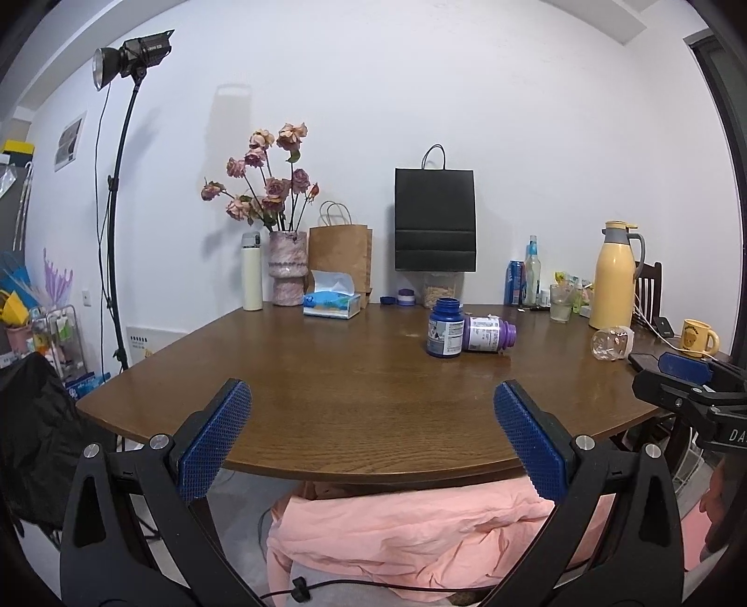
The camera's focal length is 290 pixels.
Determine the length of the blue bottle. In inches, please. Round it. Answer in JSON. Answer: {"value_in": 4}
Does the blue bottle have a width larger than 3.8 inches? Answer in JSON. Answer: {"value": false}
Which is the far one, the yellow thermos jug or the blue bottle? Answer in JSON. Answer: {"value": "yellow thermos jug"}
